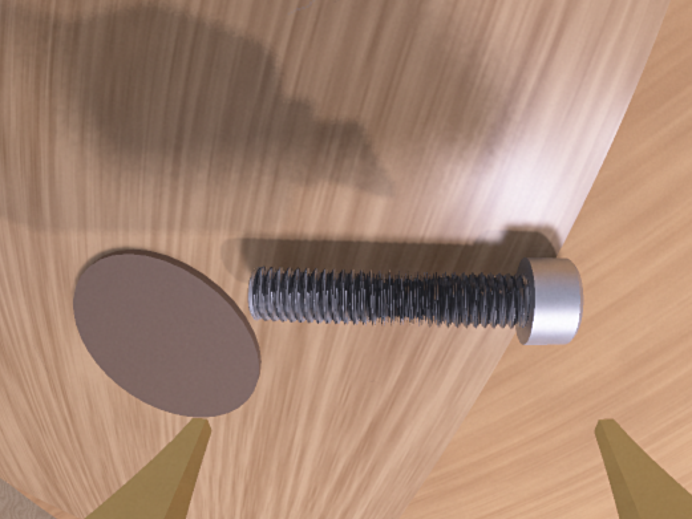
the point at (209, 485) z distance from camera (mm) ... 274
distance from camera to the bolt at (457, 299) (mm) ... 154
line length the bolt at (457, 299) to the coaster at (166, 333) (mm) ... 129
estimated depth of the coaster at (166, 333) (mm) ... 203
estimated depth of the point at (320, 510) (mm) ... 273
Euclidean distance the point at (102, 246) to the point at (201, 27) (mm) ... 102
